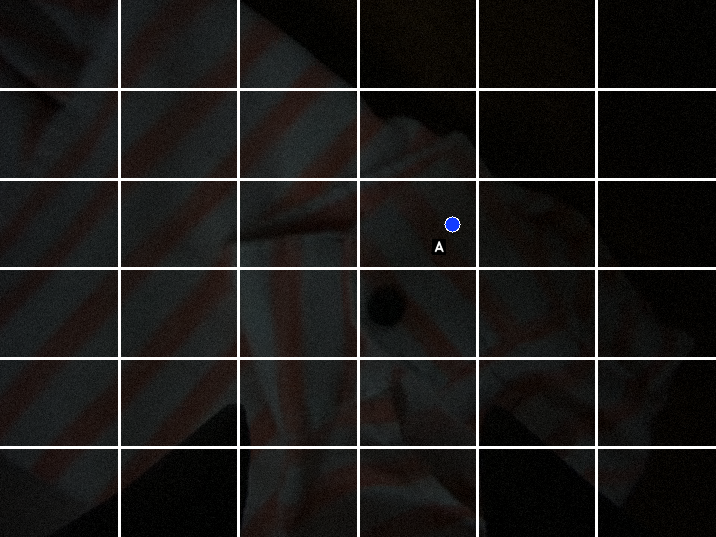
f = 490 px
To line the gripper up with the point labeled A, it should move 3 cm right and 2 cm up.
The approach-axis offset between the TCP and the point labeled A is 8 cm.
